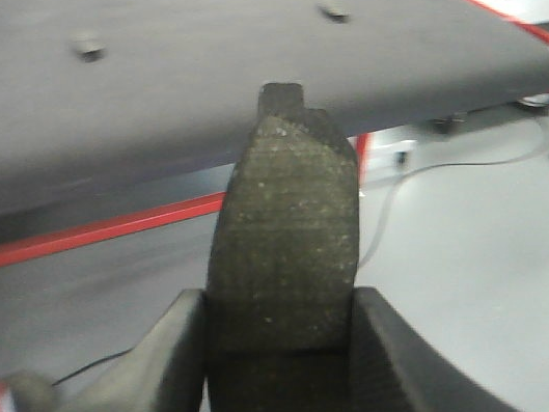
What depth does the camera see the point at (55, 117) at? ~70.4 cm
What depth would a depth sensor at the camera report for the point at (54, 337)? ~131.2 cm
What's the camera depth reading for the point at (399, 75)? ~82.4 cm
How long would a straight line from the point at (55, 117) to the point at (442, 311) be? ~110.8 cm
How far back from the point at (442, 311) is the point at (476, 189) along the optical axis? ~43.7 cm
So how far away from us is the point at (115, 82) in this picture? ~78.6 cm
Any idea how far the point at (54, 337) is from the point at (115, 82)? ~80.3 cm
